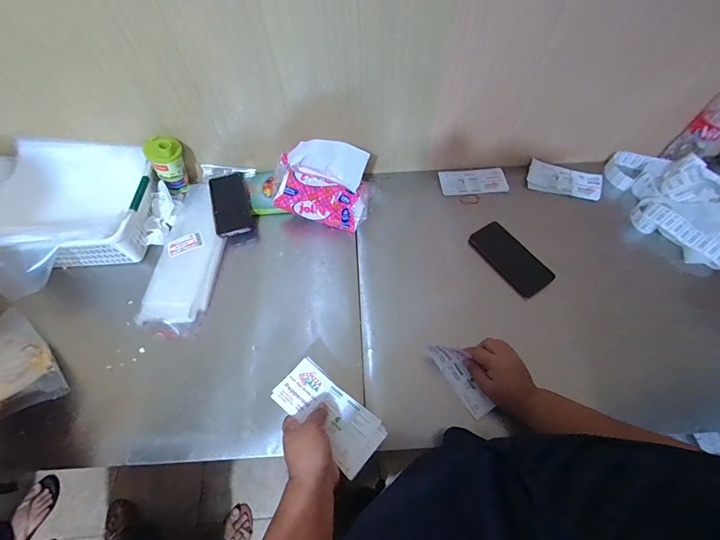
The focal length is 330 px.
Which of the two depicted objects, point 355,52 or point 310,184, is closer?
point 355,52

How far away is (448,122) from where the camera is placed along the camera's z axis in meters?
0.71

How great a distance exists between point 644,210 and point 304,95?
2.413 feet

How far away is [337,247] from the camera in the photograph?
2.303 feet

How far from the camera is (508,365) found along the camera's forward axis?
0.51 m

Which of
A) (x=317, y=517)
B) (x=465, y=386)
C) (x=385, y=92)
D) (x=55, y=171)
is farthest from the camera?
(x=55, y=171)

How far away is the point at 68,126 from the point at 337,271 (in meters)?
0.61

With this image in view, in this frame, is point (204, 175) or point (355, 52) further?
point (204, 175)

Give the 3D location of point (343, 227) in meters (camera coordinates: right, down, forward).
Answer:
(-0.036, -0.092, 0.708)

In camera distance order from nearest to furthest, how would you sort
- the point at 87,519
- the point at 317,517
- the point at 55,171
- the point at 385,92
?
1. the point at 317,517
2. the point at 385,92
3. the point at 55,171
4. the point at 87,519

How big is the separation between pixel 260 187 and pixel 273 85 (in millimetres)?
218

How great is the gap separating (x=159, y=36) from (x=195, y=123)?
0.16 meters

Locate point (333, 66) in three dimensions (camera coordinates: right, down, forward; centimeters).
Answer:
(-4.7, -36.1, 58.6)

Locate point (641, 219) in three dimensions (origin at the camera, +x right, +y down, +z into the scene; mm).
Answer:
(575, -103, 673)

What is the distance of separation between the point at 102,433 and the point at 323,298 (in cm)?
41.0

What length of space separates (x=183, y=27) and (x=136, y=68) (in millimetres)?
123

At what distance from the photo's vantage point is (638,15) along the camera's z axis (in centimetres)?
35.0

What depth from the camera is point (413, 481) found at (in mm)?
344

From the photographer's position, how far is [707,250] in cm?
62.4

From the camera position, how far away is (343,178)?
665 millimetres

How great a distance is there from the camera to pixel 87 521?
3.519 ft

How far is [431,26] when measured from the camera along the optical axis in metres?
0.54

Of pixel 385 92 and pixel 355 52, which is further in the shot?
pixel 385 92
